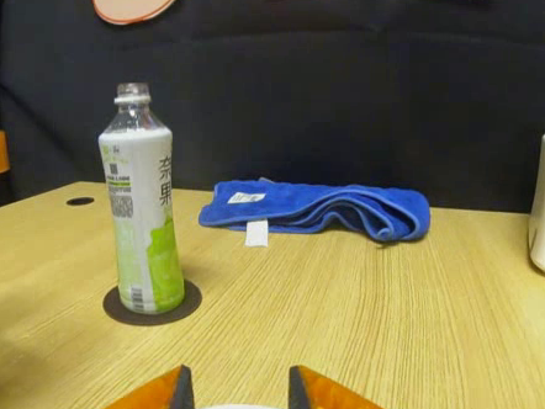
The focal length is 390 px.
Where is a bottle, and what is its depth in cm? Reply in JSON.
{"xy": [136, 139], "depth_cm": 27.2}
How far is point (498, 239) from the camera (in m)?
0.393
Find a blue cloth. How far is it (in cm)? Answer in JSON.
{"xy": [382, 213], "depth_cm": 43.3}
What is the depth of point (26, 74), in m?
0.800
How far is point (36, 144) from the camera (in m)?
0.858
